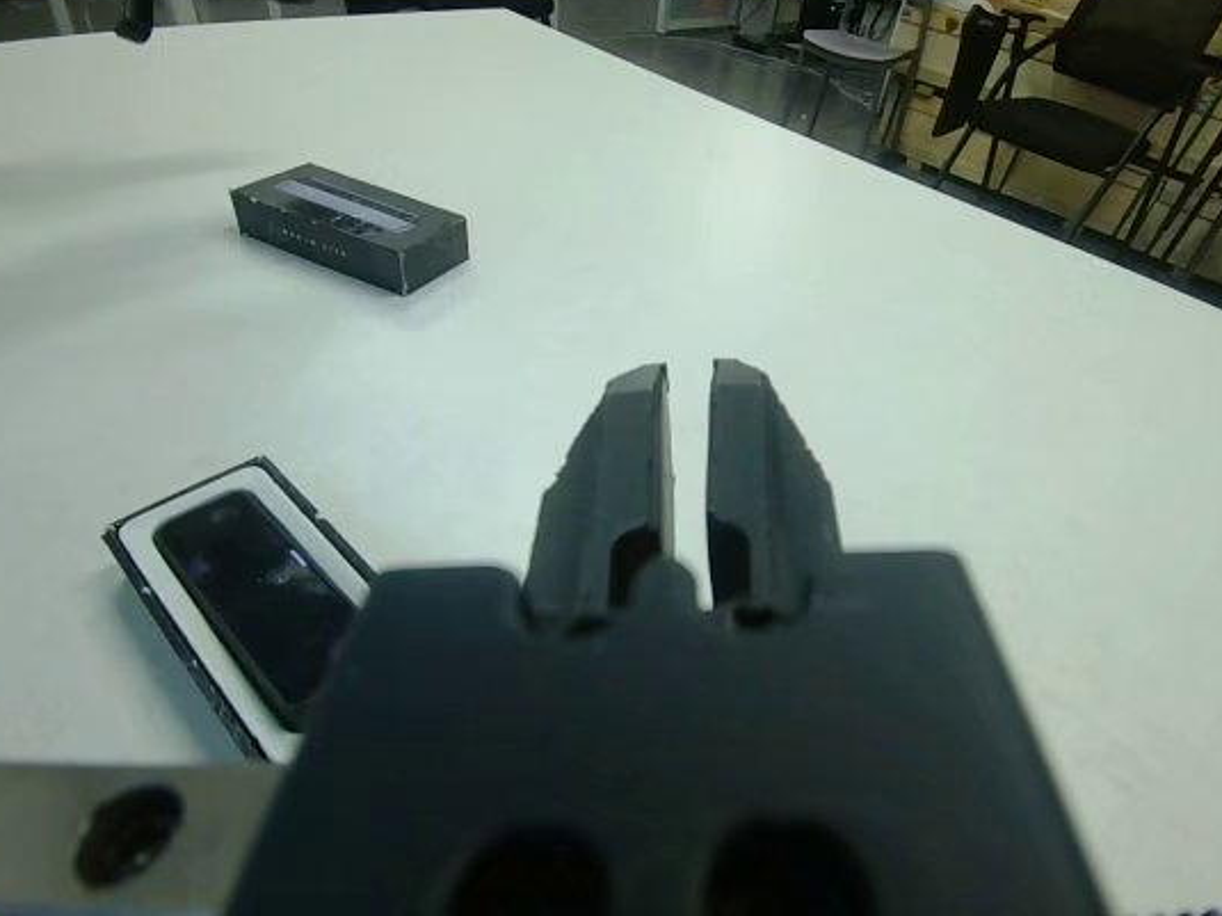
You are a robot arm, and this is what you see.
Seen from the camera, the box at 384,240 lies at a depth of 350 millimeters.
The longest measurement of the box at 384,240 is around 127 millimeters.
